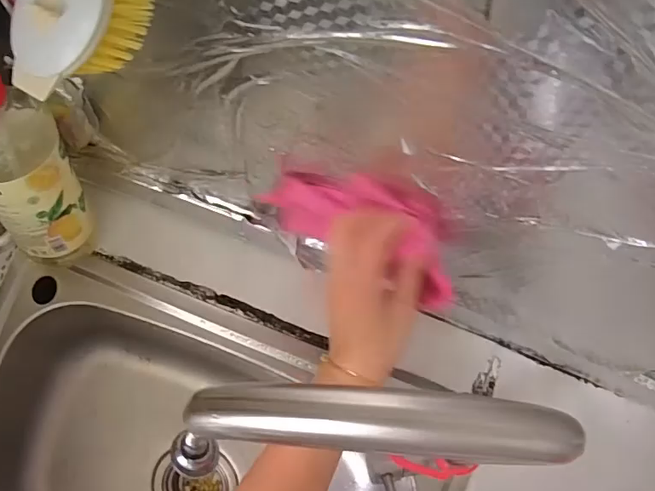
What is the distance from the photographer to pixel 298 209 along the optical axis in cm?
40.5

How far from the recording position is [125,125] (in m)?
0.460

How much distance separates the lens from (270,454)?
359 millimetres

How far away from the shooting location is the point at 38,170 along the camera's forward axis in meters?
0.378

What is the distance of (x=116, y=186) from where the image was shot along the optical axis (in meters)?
0.527

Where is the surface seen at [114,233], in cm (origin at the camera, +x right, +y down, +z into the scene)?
(-22.7, -2.0, 52.8)

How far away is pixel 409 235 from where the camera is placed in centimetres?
37.1

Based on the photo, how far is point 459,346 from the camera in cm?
51.8

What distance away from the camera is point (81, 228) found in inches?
18.36

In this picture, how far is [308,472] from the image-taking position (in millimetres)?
354
